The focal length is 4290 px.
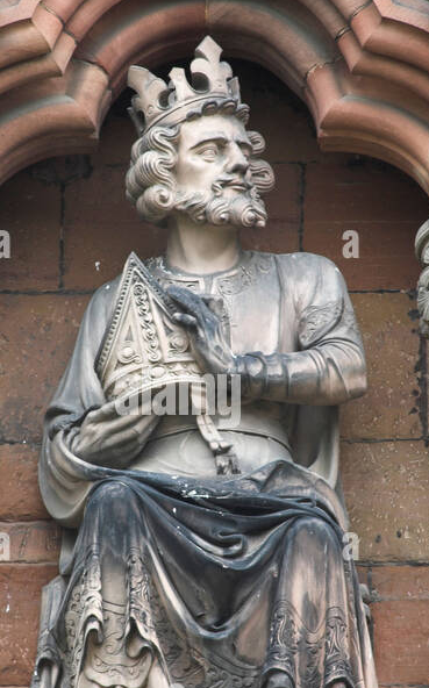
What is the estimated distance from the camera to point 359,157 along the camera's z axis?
14.4 metres

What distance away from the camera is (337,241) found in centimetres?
1425

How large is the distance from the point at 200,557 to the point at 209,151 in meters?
1.57

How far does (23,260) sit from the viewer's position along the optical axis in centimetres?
1419

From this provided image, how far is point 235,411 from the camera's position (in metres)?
13.4

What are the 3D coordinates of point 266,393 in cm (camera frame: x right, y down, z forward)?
(16, 15, 1335)

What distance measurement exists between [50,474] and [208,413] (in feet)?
1.93

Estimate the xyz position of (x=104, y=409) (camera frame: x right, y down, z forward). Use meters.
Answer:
(-0.34, 0.20, 13.34)

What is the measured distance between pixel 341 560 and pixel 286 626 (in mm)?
331

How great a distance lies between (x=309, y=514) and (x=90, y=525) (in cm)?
67

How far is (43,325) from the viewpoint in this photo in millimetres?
14088

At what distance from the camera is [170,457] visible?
1331cm

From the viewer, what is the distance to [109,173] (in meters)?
14.4

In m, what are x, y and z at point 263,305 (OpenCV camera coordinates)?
(0.15, -0.12, 13.64)

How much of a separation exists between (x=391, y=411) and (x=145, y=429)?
39.9 inches

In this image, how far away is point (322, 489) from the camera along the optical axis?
13.3 meters

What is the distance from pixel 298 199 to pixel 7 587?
1713 millimetres

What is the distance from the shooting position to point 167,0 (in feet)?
46.8
